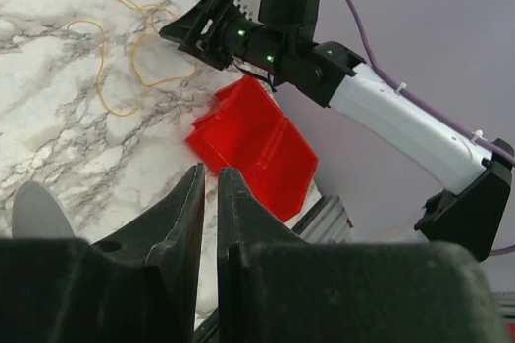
* **gripper advance to level with the marble (mm):** 249
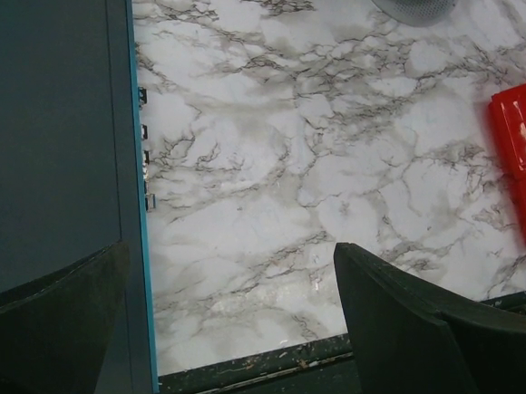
* **gripper advance to level with the marble located at [314, 121] (mm):** 251
